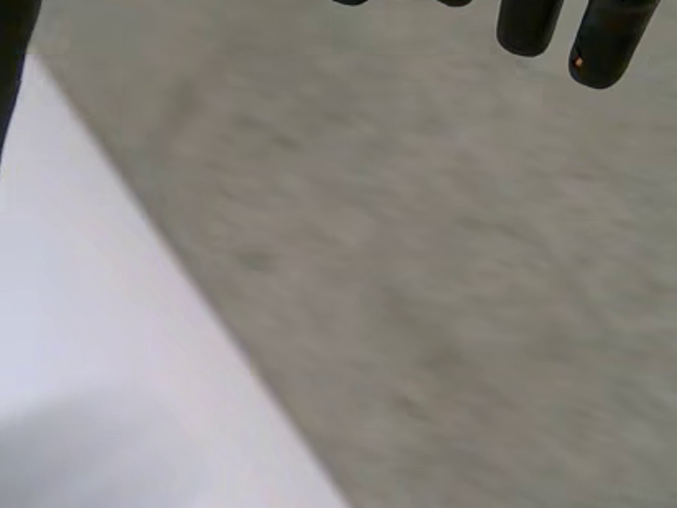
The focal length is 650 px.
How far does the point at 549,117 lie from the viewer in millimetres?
598

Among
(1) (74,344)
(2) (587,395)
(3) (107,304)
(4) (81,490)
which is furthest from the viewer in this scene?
(2) (587,395)

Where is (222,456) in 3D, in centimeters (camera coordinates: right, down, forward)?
(-8.8, 15.3, 49.3)

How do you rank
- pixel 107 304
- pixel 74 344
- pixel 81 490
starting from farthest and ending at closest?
pixel 107 304 → pixel 74 344 → pixel 81 490

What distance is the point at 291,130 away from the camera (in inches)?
25.47

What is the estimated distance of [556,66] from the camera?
1.953ft

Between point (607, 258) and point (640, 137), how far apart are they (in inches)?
4.46

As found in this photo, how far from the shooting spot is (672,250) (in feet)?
1.902

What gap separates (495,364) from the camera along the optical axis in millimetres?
613

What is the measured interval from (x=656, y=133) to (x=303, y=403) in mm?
416

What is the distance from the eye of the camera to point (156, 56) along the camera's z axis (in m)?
0.675

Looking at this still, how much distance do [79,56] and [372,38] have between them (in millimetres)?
322

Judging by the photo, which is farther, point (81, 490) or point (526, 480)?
point (526, 480)

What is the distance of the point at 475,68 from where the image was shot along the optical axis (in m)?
0.610

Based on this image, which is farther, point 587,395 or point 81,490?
point 587,395

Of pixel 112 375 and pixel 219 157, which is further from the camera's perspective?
pixel 219 157

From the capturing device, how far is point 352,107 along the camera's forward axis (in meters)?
0.634

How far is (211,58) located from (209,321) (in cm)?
27.0

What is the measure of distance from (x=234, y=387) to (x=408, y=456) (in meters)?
0.182

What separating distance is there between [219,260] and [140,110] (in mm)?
182

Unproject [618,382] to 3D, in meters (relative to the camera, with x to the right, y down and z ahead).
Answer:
(0.253, 0.116, 0.591)

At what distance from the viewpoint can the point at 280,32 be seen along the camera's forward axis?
647 mm

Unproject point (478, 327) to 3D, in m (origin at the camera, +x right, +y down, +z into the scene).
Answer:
(0.132, 0.069, 0.615)
